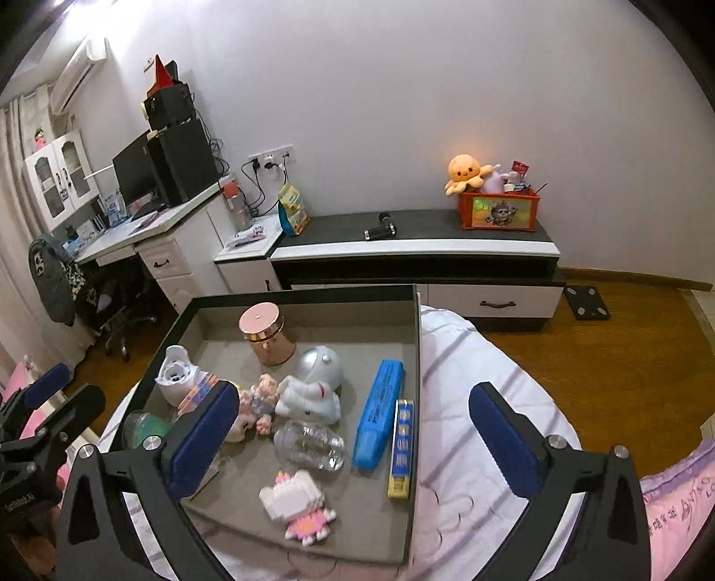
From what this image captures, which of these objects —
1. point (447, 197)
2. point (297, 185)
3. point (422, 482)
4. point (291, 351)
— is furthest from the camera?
point (297, 185)

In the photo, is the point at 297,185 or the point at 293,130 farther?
the point at 297,185

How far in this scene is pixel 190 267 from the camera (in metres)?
1.003

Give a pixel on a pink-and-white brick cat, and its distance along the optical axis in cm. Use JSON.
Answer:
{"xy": [297, 505], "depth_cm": 14.9}

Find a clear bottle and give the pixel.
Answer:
[311, 445]

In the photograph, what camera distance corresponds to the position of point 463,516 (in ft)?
0.468

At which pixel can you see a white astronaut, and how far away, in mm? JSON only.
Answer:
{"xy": [313, 385], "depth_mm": 201}

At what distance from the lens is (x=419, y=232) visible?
102.3cm

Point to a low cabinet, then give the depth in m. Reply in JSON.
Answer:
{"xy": [416, 255], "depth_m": 0.938}

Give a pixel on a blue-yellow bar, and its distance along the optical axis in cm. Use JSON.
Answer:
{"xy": [401, 447], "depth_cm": 17.8}

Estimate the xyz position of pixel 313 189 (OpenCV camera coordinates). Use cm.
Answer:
(-18.2, -55.8, 122.9)

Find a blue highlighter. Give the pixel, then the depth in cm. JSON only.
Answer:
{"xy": [379, 414], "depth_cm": 20.6}

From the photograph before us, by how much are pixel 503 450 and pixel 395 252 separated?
929 mm

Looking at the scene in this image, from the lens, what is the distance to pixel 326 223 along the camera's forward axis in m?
1.238

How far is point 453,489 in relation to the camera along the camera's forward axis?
0.527 feet

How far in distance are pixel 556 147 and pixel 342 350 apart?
128.9 centimetres

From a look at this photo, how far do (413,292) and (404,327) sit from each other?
4.1 centimetres

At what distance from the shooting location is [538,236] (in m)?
0.883

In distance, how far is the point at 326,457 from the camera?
0.178 m

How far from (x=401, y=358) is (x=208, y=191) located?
1.215 metres

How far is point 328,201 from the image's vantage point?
4.125ft

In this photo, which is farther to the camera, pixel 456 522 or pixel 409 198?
pixel 409 198

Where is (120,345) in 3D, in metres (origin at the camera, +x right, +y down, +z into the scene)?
(-1.725, 0.292, 1.507)
